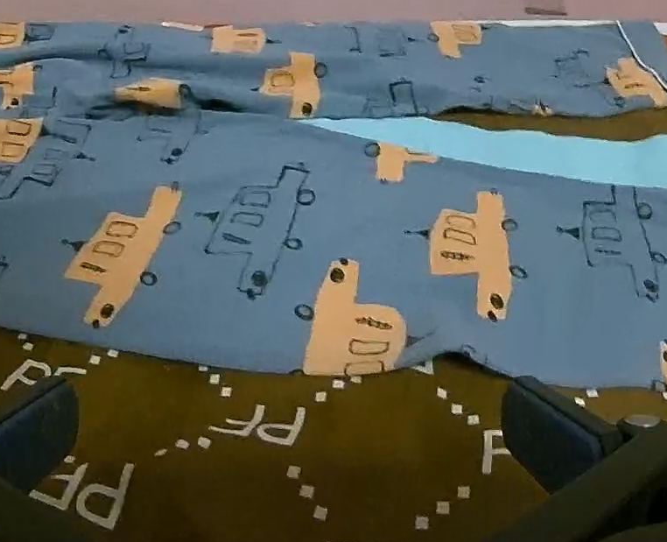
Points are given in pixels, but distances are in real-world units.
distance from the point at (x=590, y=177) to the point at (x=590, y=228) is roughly 5.0 cm
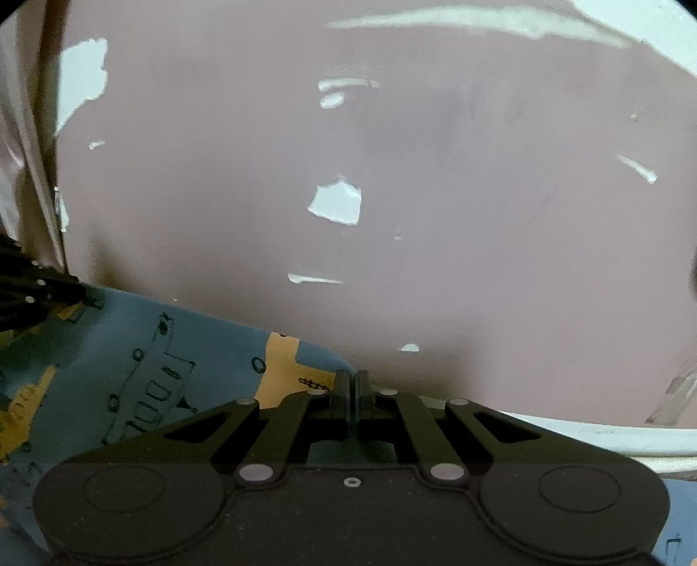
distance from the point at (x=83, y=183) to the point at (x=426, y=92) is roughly 27.3 cm
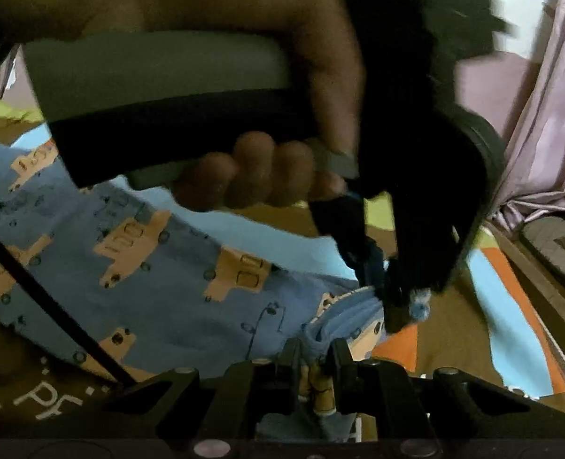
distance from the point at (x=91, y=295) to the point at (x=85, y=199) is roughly 12.2 cm
